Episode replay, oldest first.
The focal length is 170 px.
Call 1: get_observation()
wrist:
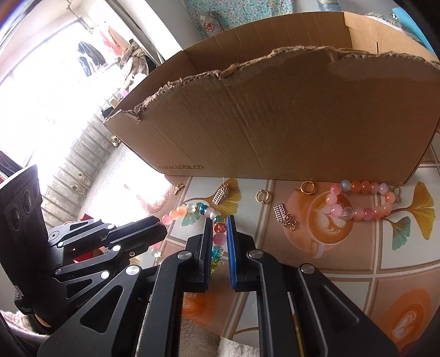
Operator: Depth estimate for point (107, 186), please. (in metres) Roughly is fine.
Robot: 1.53 metres
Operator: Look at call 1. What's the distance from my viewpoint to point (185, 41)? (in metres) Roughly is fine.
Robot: 1.32 metres
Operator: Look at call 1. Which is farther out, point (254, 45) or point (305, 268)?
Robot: point (254, 45)
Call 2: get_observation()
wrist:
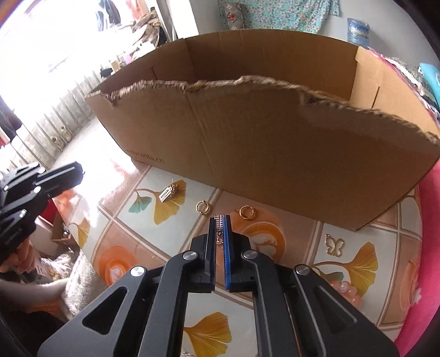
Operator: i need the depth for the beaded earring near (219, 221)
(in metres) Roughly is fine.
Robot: 0.12 metres
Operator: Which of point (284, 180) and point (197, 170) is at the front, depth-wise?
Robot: point (284, 180)
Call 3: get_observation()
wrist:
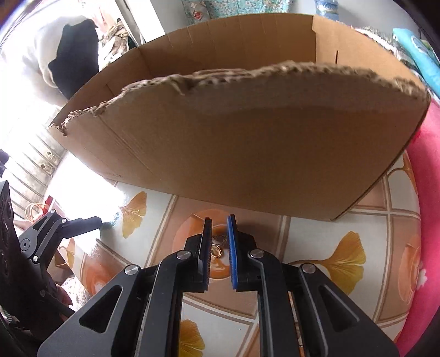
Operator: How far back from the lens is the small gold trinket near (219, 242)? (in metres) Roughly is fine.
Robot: 0.13 metres
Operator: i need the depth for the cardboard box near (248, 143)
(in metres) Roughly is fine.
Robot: 0.06 metres
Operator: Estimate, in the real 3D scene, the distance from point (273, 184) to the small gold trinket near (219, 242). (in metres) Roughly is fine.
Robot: 0.07 metres
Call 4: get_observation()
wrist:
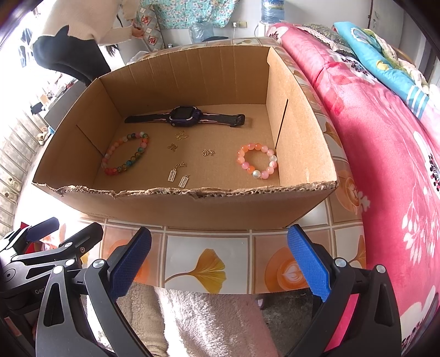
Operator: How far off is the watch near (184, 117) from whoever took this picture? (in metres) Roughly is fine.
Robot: 0.25 metres
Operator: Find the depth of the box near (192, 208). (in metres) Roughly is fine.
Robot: 0.11 metres
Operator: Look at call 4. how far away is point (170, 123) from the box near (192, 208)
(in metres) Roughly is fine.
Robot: 0.20 metres
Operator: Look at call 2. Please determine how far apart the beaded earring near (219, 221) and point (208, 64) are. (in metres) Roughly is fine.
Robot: 0.31 metres
